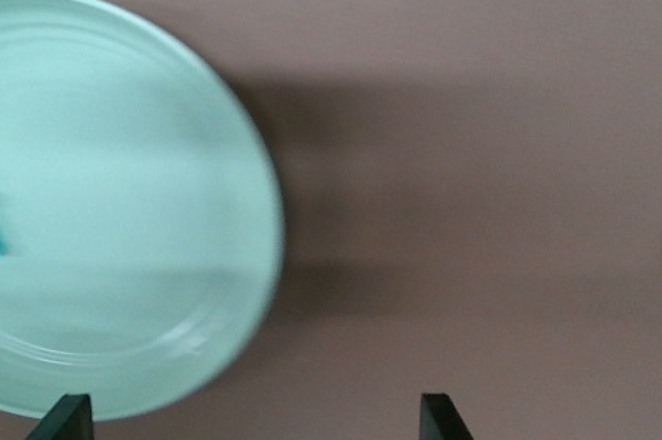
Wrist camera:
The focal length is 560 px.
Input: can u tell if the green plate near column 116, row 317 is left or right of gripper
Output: Left.
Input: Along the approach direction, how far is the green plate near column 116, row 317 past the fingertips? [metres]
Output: 0.11 metres.
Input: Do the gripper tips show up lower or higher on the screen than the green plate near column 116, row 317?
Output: Lower.
